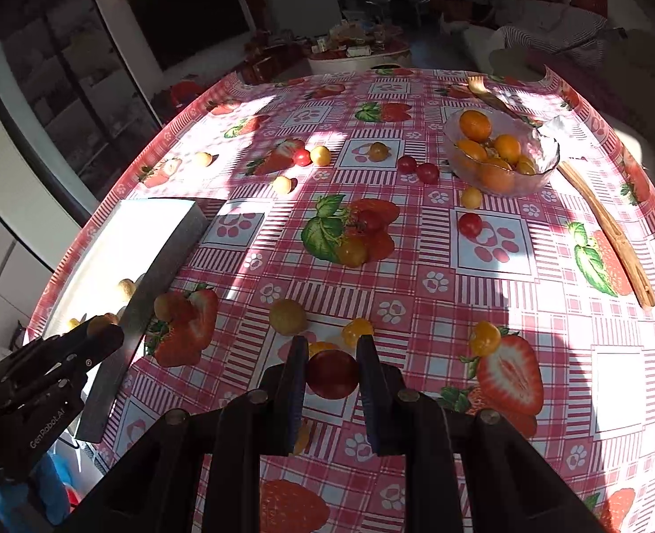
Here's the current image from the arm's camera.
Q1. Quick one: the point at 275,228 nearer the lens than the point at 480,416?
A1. no

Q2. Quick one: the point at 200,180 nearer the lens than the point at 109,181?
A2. yes

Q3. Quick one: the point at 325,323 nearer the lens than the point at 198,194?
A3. yes

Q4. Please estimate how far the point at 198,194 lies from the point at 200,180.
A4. 3.8 centimeters

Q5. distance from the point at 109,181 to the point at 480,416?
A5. 212.4 centimeters

